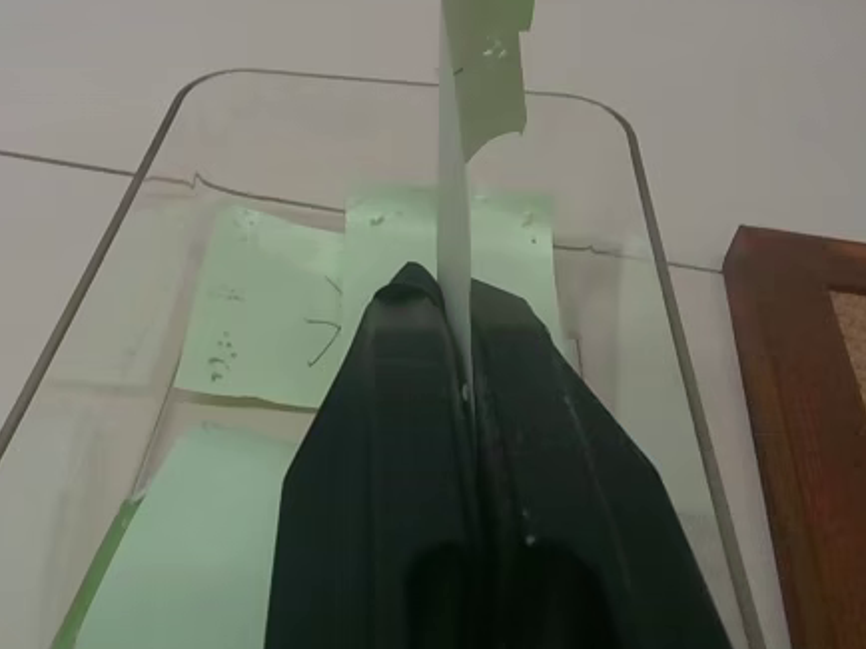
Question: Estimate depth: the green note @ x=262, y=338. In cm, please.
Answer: 17.9

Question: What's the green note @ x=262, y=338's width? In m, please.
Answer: 0.037

